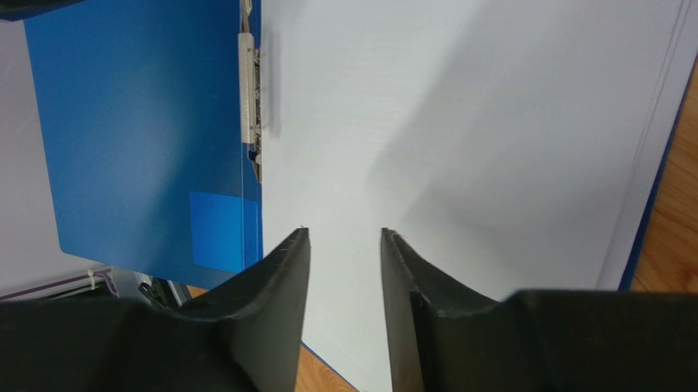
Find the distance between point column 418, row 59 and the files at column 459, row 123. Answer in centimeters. Roughly 3.7 centimeters.
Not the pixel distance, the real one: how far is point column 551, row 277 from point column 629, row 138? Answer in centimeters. They're about 5.8 centimeters apart.
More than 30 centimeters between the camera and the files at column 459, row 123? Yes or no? No.
